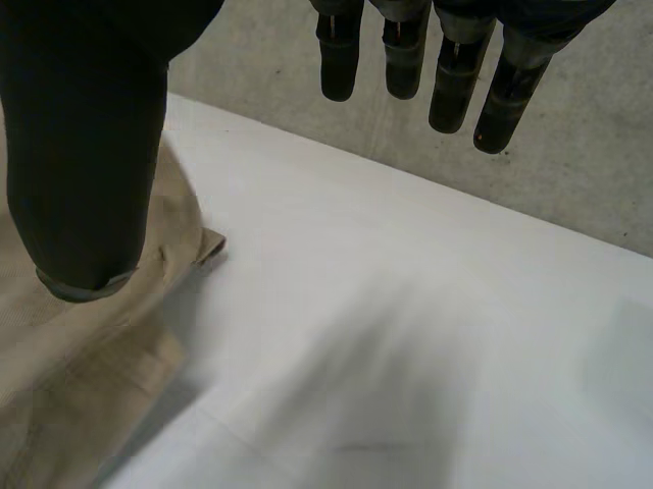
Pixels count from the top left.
Q1. From where this photo was taken, how far away is the point at [194, 106]?
A1. 0.80 meters

Q2. From where this photo was taken, how far away is the point at [516, 434]?
A2. 0.23 meters

Q3. From where this photo was taken, how far away is the point at [256, 434]?
A3. 0.20 meters

Q4. From where this photo was taken, how far away is the point at [227, 140]?
A4. 0.64 meters

Q5. From where this photo was taken, how far away is the point at [255, 354]?
A5. 0.25 meters

Q6. From where this photo was taken, how far away is the point at [231, 345]?
A6. 0.25 meters

